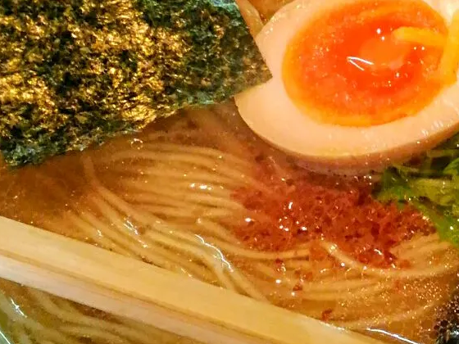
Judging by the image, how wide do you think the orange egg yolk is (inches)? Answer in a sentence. My estimate is 1.3 inches.
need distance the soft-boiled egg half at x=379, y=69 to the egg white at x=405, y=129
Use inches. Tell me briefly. Just about 0.6 inches.
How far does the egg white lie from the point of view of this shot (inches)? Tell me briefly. Around 8.1 inches.
